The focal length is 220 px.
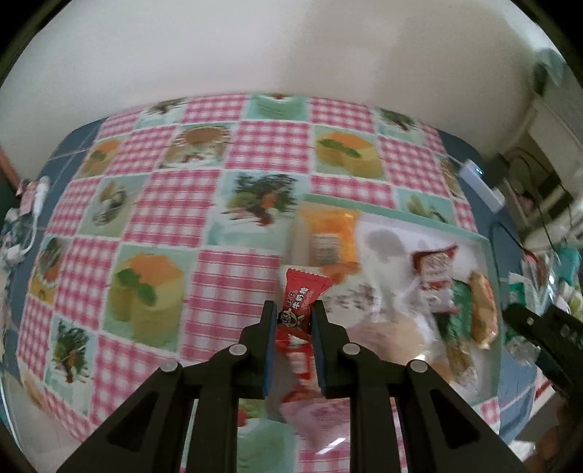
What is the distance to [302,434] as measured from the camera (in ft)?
0.395

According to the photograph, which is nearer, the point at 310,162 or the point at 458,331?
the point at 458,331

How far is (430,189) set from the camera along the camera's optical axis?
0.308 metres

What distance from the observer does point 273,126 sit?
339mm

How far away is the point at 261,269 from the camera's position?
23.5 centimetres

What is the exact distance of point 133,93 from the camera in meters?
0.356

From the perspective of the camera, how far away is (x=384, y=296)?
17.0cm

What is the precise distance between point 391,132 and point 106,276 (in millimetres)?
521

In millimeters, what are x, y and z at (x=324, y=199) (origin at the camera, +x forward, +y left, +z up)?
(246, -38, 57)

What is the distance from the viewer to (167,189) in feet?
0.905

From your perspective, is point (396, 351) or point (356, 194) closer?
point (396, 351)

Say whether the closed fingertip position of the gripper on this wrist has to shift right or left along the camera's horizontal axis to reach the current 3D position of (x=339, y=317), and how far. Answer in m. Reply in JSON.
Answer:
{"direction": "right", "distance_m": 0.039}

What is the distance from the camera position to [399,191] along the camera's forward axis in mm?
298

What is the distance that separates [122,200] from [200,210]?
0.480ft

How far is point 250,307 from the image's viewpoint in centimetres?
21.6

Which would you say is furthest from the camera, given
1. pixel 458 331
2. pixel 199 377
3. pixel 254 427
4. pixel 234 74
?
pixel 234 74

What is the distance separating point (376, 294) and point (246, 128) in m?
0.325

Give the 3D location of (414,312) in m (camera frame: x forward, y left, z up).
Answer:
(0.172, -0.110, -0.056)

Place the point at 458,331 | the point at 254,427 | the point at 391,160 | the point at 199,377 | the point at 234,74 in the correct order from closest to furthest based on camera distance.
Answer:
the point at 199,377 < the point at 254,427 < the point at 458,331 < the point at 391,160 < the point at 234,74

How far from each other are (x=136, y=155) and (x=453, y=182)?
0.587m

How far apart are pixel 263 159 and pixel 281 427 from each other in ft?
1.096

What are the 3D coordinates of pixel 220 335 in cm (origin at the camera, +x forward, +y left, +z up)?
(20.2, 6.9, -8.4)

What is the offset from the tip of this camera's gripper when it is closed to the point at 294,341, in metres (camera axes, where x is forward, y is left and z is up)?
(0.040, -0.003, -0.039)

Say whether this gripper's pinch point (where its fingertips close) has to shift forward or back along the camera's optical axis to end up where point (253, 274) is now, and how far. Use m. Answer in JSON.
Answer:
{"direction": "forward", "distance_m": 0.101}

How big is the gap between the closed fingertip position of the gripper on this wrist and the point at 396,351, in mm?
113

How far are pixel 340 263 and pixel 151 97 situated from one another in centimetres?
58.6

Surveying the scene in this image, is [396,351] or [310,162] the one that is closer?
[396,351]
